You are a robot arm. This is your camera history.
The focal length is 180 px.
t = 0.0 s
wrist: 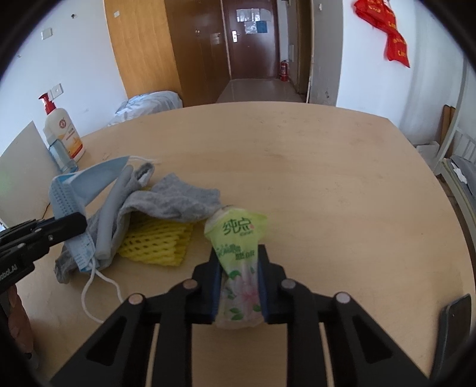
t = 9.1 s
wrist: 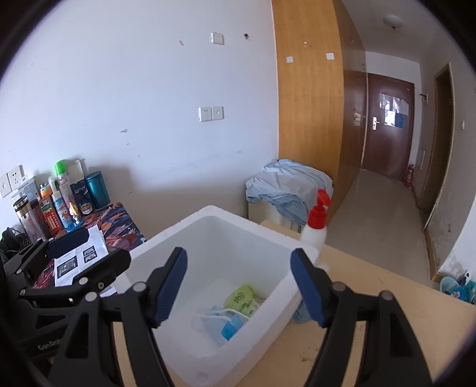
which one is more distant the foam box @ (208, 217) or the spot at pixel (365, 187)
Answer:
the spot at pixel (365, 187)
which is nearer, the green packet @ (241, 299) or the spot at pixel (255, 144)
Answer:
the green packet @ (241, 299)
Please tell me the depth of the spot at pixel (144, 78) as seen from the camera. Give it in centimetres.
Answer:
62.6 cm
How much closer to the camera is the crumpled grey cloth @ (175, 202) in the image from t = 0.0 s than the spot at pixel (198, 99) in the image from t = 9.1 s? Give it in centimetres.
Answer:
76.7 cm
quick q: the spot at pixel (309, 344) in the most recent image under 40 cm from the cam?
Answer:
yep
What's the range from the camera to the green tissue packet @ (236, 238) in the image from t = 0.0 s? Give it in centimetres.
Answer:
10.6 cm
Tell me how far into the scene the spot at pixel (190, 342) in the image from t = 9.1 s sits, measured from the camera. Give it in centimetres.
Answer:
21.2 cm
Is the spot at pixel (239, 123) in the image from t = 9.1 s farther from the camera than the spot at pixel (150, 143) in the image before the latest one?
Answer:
yep
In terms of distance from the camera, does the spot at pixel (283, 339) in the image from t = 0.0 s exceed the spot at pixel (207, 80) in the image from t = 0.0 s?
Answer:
nope
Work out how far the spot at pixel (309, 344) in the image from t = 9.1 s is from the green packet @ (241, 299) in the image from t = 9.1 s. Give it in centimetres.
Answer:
13.8 cm
